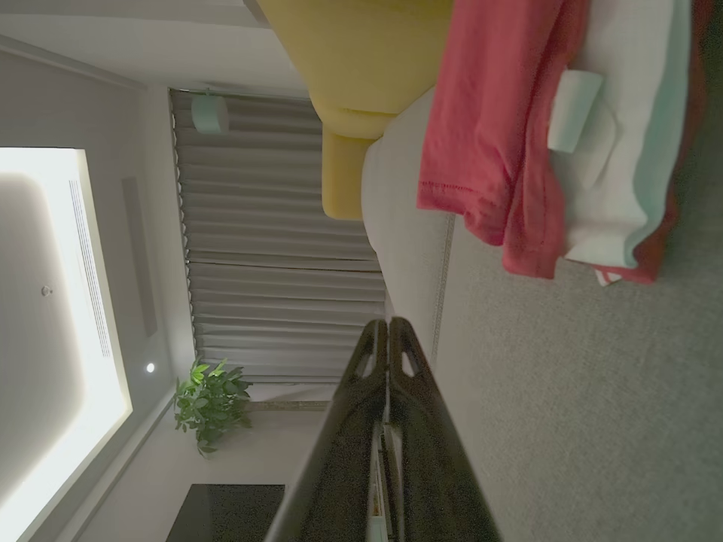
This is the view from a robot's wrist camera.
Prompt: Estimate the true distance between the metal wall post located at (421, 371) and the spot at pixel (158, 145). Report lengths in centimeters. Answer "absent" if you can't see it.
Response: absent

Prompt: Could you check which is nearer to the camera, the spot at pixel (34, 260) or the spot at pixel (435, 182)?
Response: the spot at pixel (435, 182)

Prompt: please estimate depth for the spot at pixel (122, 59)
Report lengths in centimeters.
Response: approximately 236cm

